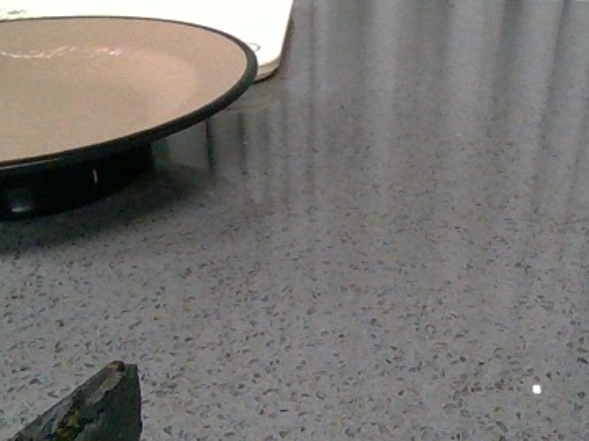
- Tell me the distance from the camera to the surface at (5,12). Answer in cm. A rough figure will do. Say it as you would aloud.
- sixty-three centimetres
- I'd like to know the distance between the surface at (174,435) and the surface at (241,252). Answer in cm. A rough figure will do. Say it as you would aloud.
- nine centimetres
- what depth is the surface at (478,131) at
Answer in cm. A rough figure will do. Say it as you would aloud.
- thirty-seven centimetres
- How far away does the surface at (174,435) sit from the point where this was shot? Answer in cm. A rough figure will do. Say it as you would aloud.
- seventeen centimetres
- From where this photo was taken, how far away is the surface at (77,93)? Answer in cm. A rough figure will do. Say it as you would aloud.
- thirty-six centimetres
- Is the surface at (370,436) farther from the camera than the surface at (241,252), or is it the other way around?
- the surface at (241,252)
